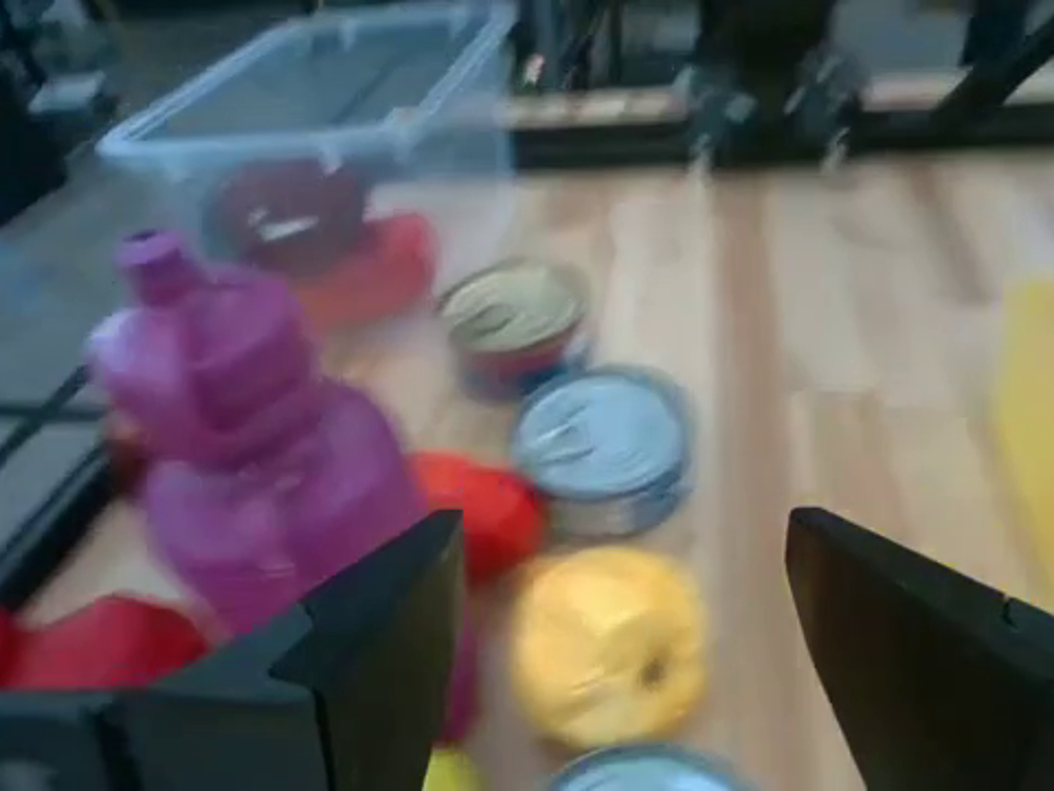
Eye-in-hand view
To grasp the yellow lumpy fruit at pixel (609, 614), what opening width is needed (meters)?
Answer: 0.066m
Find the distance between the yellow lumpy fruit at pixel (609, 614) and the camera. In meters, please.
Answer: 0.223m
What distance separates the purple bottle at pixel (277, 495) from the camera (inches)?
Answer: 7.0in
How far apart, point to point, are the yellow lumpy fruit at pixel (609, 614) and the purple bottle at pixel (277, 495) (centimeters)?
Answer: 10.6cm
